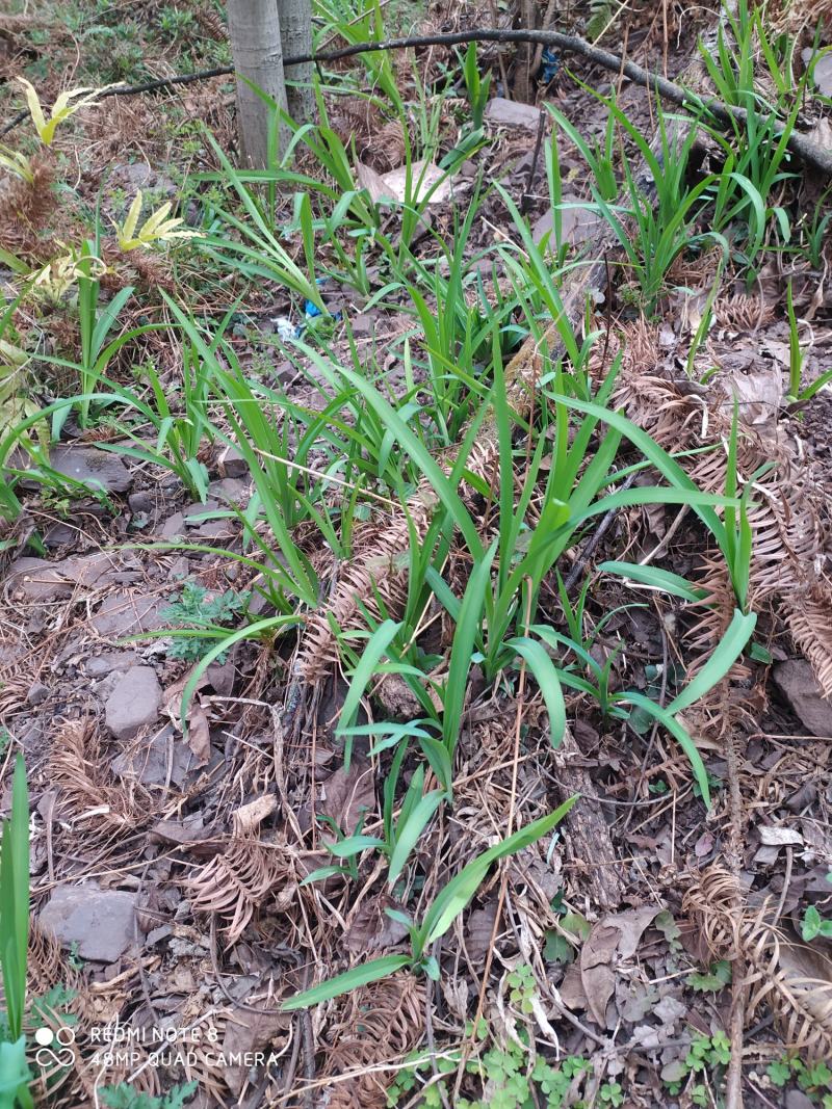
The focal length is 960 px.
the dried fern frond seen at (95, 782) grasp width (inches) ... 2.8
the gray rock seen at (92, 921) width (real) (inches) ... 3.6
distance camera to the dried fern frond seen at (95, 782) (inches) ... 40.5
